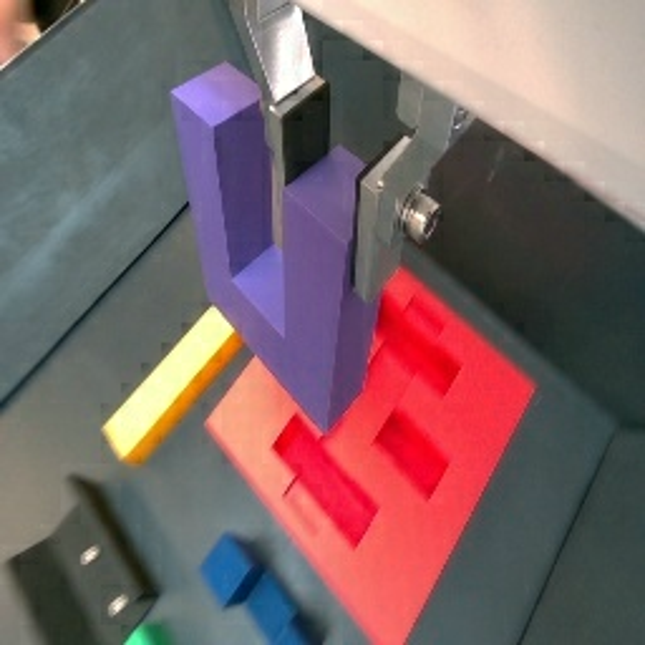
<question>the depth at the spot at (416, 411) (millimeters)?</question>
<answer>379</answer>
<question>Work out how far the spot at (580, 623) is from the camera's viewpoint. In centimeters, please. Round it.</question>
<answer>33</answer>
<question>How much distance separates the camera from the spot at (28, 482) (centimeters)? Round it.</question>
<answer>44</answer>
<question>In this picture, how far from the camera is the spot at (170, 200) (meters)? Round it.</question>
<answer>0.53</answer>
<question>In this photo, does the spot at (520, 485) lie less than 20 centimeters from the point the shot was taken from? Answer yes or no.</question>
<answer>No</answer>
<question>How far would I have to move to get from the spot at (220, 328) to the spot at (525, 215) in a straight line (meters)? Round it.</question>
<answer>0.33</answer>
